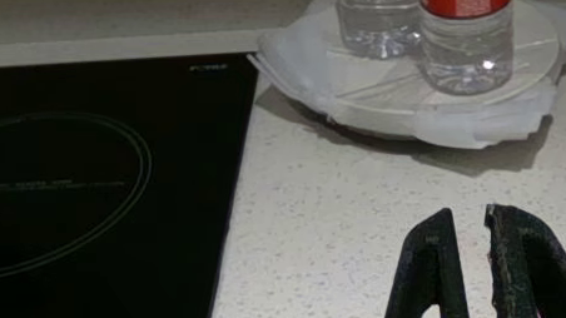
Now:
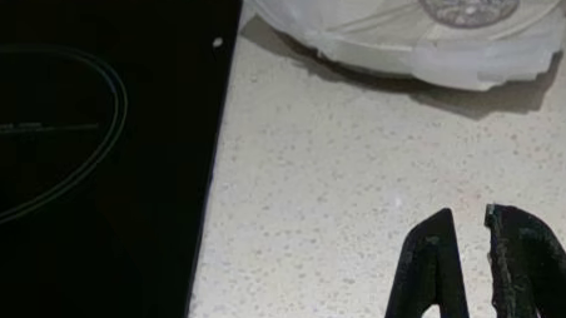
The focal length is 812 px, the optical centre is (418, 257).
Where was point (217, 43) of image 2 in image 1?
[234, 111]
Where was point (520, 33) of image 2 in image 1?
[512, 98]
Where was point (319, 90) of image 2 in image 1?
[328, 152]
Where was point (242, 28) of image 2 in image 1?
[257, 98]
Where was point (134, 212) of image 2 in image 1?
[156, 257]
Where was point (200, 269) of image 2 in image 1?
[217, 308]
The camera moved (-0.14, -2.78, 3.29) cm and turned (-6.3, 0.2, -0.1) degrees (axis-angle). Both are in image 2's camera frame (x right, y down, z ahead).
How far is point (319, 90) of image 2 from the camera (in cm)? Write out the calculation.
In image 1: (328, 152)
Lens distortion: small
Corrected for the turn = (328, 152) rotated by (6.3, -0.2, 0.1) degrees = (324, 59)
Shift in y = 59 − 90 = -31 px
Pixels from centre = 59 − 257 = -198 px
Depth = (focal length × move down − pixels from centre × move ahead) / shift = (812 × (-2.78) − (-198) × 3.29) / (-31) = (-2257.36 − (-651.42)) / (-31) = -1605.94 / (-31) = 51.8 cm
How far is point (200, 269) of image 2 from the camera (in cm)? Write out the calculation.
In image 1: (217, 308)
Lens distortion: small
Corrected for the turn = (217, 308) rotated by (6.3, -0.2, 0.1) degrees = (214, 218)
Shift in y = 218 − 269 = -51 px
Pixels from centre = 218 − 257 = -39 px
Depth = (focal length × move down − pixels from centre × move ahead) / shift = (812 × (-2.78) − (-39) × 3.29) / (-51) = (-2257.36 − (-128.31)) / (-51) = -2129.05 / (-51) = 41.7 cm
